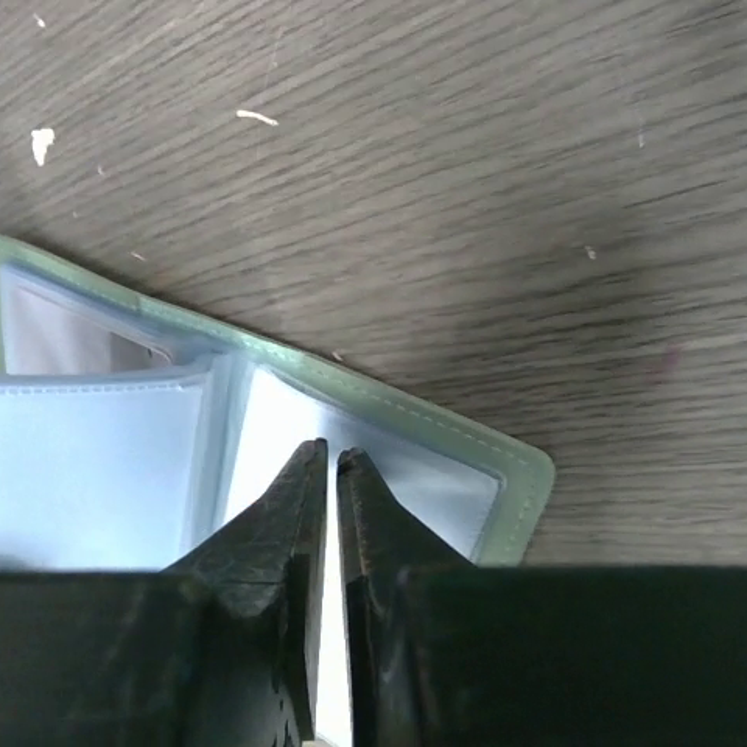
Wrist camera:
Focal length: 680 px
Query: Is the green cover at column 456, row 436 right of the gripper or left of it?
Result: right
